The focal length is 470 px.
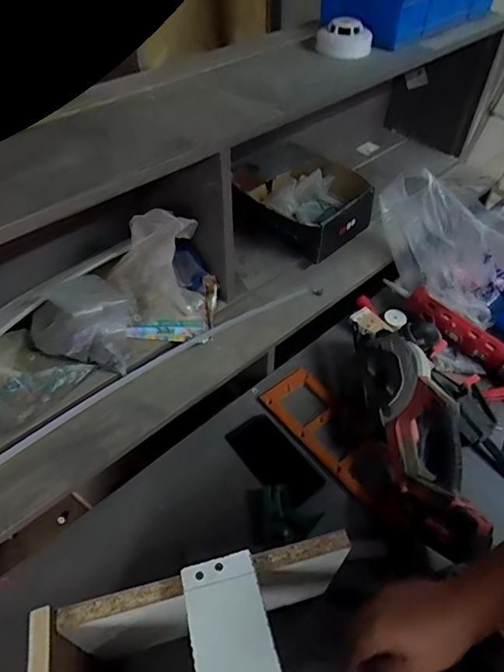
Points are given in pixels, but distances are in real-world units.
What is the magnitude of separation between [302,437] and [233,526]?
0.631 feet

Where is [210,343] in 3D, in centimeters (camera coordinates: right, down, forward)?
(-7.3, 1.3, 82.3)

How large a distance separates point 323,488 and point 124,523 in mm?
315

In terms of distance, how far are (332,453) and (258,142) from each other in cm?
66.8

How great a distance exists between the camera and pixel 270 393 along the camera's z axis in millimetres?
872

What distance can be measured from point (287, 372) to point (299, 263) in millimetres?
234

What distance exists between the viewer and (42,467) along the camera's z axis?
0.663 m

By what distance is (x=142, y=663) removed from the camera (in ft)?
1.918

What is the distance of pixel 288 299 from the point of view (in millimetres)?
885

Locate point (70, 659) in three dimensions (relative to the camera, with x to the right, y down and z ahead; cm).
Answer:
(-18.3, 32.5, 47.0)

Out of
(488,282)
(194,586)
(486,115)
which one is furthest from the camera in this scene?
(486,115)

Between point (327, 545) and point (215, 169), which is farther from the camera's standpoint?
point (215, 169)

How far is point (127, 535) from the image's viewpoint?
69.0 cm

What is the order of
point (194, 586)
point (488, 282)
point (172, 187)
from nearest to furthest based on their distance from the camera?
1. point (194, 586)
2. point (172, 187)
3. point (488, 282)

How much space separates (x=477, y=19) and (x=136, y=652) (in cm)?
124.4

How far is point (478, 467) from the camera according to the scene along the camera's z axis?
0.798 m

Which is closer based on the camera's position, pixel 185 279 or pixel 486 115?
pixel 185 279

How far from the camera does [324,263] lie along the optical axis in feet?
3.152

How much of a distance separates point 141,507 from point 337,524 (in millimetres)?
308

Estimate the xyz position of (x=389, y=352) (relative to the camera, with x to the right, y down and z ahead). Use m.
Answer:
(0.240, 0.029, 0.815)

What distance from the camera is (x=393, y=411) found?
786mm

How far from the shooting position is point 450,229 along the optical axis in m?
0.868

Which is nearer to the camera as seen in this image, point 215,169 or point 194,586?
point 194,586
